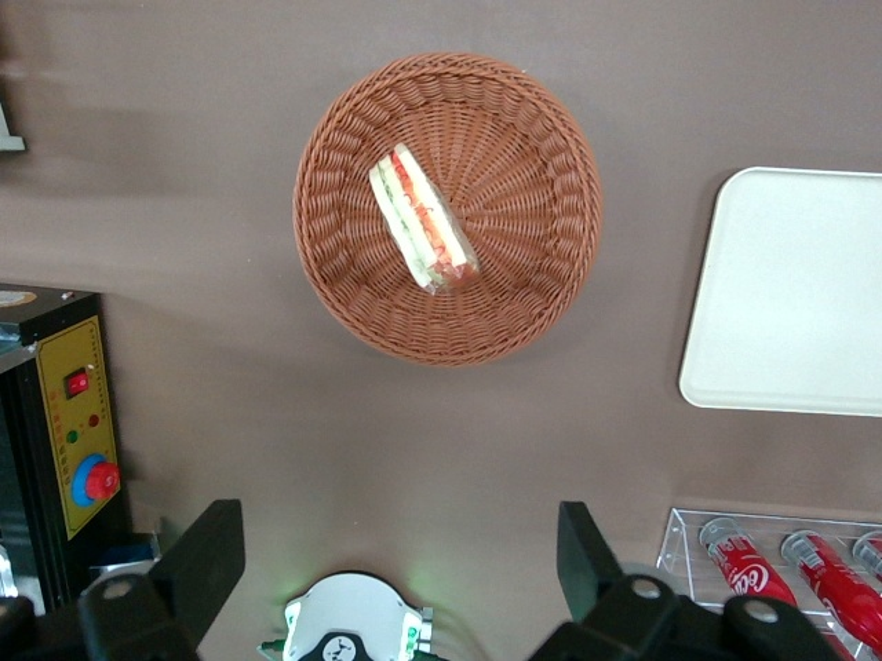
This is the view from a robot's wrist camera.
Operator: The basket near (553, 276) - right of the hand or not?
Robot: yes
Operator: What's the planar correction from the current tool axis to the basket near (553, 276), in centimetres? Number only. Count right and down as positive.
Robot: (12.4, -5.1)
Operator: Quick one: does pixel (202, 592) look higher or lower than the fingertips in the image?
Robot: lower
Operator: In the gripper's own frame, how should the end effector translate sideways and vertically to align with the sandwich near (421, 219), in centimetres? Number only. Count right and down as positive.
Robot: (-0.7, -10.3)
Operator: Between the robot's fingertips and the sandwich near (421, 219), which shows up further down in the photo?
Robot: the robot's fingertips
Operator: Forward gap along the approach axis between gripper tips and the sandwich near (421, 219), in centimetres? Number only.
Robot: 32.5
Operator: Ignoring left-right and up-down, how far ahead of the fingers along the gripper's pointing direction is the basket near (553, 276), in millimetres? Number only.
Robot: 392
